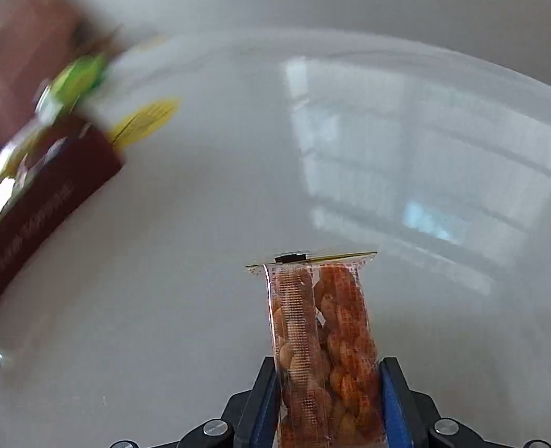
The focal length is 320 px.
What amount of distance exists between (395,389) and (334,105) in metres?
0.24

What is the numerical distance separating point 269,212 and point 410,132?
123 millimetres

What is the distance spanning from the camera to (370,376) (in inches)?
3.51

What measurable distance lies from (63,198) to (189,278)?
6.08 inches

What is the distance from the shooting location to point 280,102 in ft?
0.93

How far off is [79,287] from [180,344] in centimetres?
10.1

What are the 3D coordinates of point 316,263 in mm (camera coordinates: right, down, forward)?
(15, 15, 118)

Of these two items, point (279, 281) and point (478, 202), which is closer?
point (279, 281)

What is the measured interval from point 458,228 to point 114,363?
0.20 metres

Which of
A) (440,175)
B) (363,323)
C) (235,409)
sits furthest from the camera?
(440,175)

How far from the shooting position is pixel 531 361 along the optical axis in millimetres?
97

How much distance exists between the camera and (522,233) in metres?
0.14

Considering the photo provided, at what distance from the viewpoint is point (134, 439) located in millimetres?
115

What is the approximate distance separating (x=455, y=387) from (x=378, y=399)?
44mm

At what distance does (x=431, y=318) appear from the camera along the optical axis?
124 millimetres

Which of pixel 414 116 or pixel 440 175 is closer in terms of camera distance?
pixel 440 175

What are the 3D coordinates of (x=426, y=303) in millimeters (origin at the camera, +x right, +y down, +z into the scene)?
(67, 34, 129)

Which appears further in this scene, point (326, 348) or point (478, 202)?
point (478, 202)

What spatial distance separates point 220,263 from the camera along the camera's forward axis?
0.17 metres

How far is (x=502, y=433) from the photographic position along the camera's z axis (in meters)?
0.08

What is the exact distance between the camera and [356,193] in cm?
18.3

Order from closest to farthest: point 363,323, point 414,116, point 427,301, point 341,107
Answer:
point 363,323, point 427,301, point 414,116, point 341,107

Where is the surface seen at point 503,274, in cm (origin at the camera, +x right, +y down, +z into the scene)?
(11.2, 2.1, 12.8)
